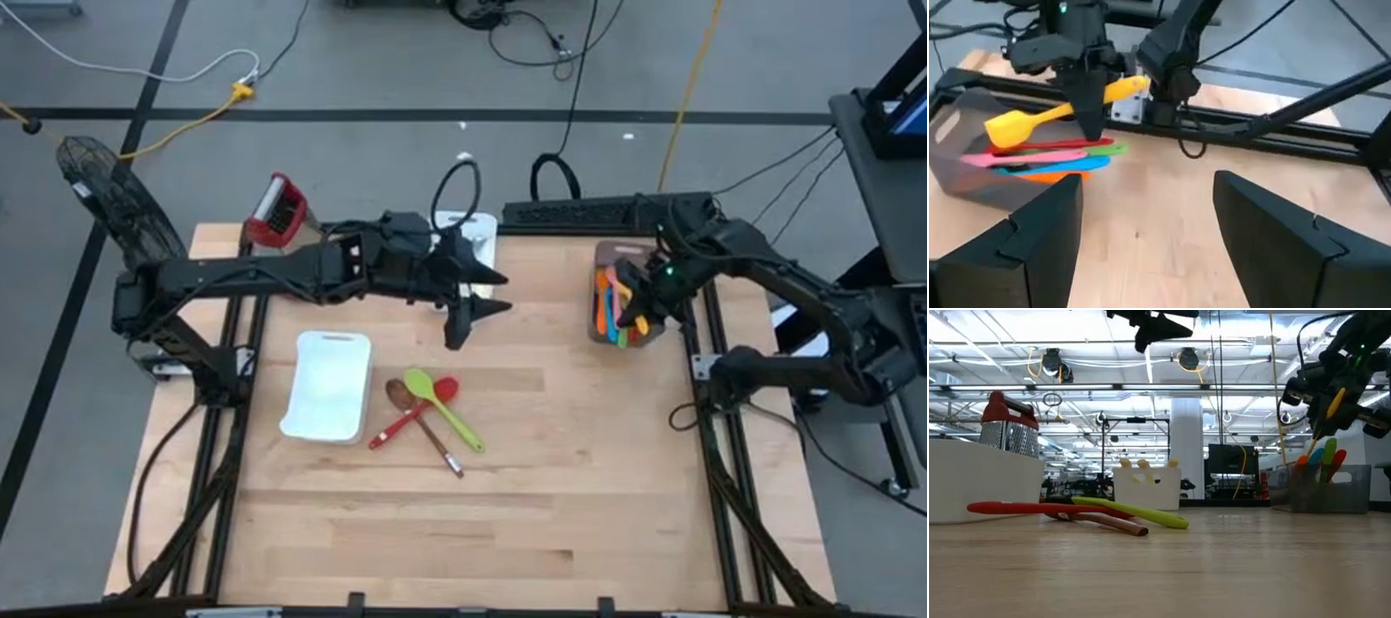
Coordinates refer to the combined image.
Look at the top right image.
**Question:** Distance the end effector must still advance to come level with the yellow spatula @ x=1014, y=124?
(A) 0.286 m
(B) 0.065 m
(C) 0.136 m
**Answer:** (A) 0.286 m

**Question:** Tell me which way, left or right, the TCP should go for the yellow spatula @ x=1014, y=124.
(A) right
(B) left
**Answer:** (B) left

